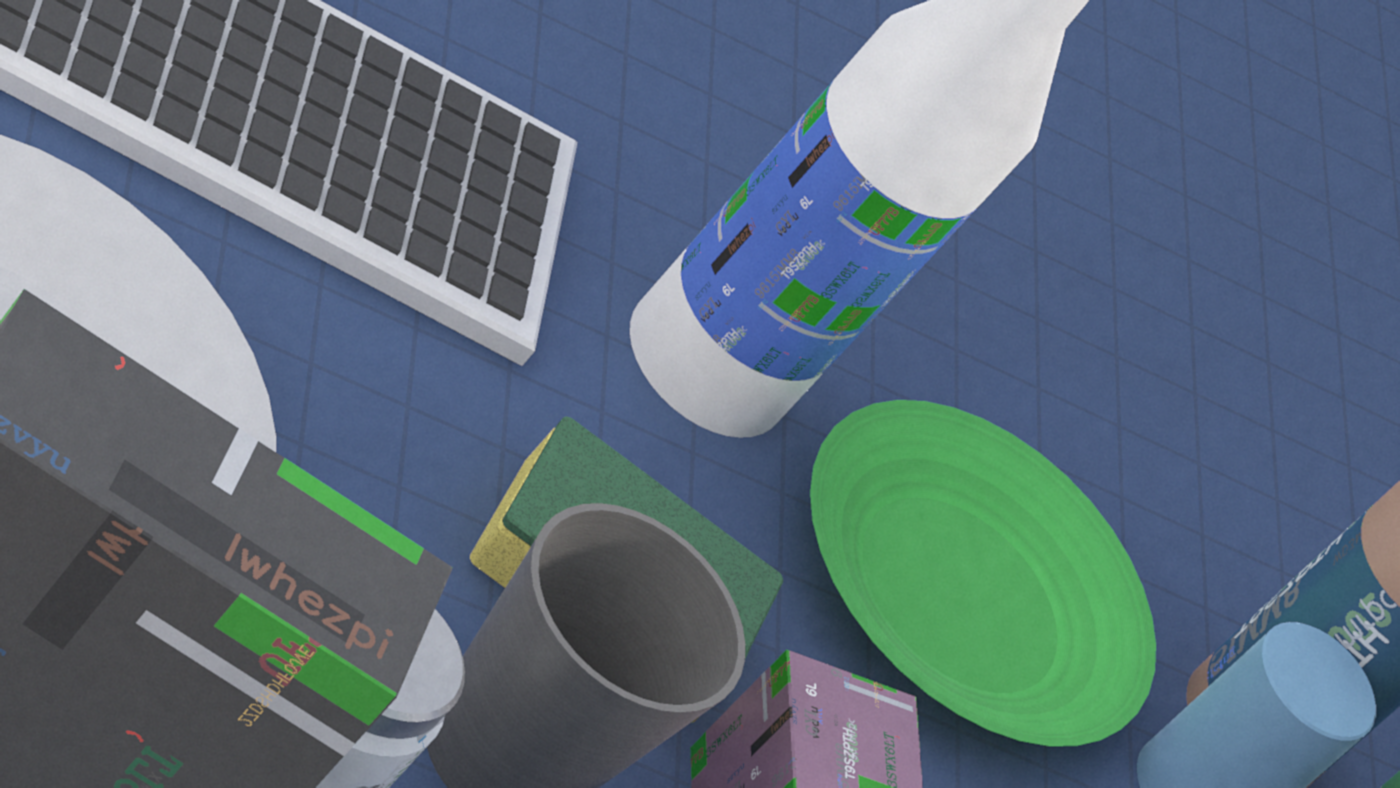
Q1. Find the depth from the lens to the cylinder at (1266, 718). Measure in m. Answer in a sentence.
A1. It's 1.96 meters away.

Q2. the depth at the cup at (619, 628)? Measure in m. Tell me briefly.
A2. 1.82 meters, roughly.

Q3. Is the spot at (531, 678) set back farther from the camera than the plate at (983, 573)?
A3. No

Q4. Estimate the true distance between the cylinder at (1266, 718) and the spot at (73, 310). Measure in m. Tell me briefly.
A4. approx 0.51 meters

